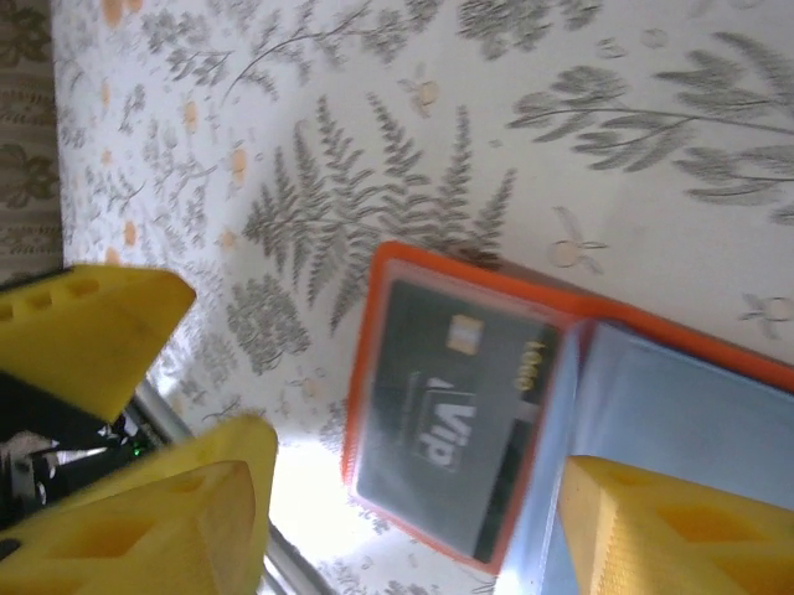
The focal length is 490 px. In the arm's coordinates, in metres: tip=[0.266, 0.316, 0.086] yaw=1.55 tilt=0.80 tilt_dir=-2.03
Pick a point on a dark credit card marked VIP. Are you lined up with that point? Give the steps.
Dark credit card marked VIP: at (453, 414)
Where the gripper would land if it went straight down: (550, 400)
Gap right in the image ≈ -0.030 m
Gap up in the image ≈ -0.010 m
Image right, in the arm's axes = (cos(yaw), sin(yaw)) = (cos(1.55), sin(1.55)) = (0.021, 1.000)
Image up, in the arm's axes = (-sin(yaw), cos(yaw)) = (-1.000, 0.021)
Move = gap right × image right + gap up × image up = -0.030 × (0.021, 1.000) + (-0.010) × (-1.000, 0.021) = (0.009, -0.030) m
Goal = tip + move = (0.266, 0.316) + (0.009, -0.030) = (0.275, 0.286) m
Length of the move = √(0.009² + (-0.030)²) = 0.031 m
Lined up (within 0.02 m)? 0.031 ≥ 0.02, so no
